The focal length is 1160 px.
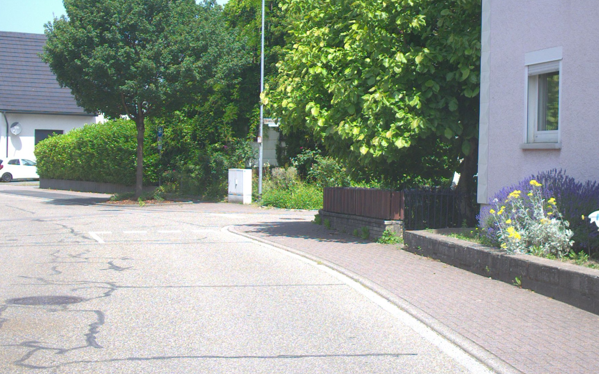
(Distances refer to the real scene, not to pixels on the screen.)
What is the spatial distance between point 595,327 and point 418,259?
7.00 metres

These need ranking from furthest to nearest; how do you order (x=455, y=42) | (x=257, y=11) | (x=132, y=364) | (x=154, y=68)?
1. (x=257, y=11)
2. (x=154, y=68)
3. (x=455, y=42)
4. (x=132, y=364)

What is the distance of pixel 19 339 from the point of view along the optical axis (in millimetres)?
10165

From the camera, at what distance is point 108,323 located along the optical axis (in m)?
11.0

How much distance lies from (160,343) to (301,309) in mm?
2601

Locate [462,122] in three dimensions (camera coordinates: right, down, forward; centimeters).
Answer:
(286, -112, 2027)

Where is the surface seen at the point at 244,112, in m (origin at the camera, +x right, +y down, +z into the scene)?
(-2.07, -2.78, 43.65)

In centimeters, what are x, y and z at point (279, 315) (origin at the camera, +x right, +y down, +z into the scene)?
(-20, 130, 1188)

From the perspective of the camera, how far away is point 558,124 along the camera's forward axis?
58.0 feet

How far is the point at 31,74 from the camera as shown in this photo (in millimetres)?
75246

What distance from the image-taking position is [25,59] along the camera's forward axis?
76.2m

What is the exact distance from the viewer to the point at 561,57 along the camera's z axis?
1656 centimetres

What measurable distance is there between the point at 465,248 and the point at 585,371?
24.1 feet

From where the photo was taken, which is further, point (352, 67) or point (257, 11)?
point (257, 11)

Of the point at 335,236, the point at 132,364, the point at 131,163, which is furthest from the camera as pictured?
the point at 131,163

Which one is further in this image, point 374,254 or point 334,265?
point 374,254

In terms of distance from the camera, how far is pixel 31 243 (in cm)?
2199

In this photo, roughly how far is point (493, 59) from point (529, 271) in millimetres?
6569

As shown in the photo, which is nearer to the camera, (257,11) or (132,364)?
(132,364)

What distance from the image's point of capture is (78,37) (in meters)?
36.3

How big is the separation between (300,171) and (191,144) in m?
8.84

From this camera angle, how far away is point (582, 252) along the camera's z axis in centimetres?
1446

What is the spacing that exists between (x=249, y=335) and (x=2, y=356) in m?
2.32
